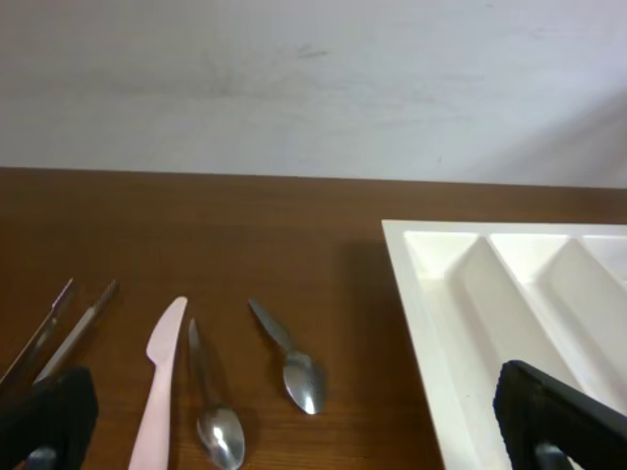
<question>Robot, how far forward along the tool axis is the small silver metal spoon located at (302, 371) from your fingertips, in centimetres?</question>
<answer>14.8 cm</answer>
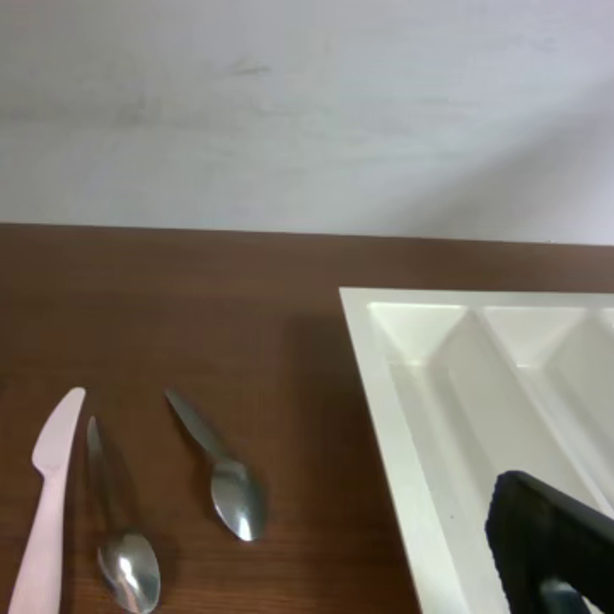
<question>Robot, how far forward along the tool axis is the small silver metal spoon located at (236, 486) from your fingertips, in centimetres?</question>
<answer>14.6 cm</answer>
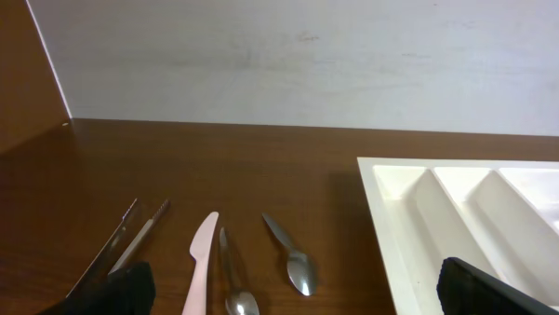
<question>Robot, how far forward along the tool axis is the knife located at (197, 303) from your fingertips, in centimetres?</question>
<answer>11.9 cm</answer>
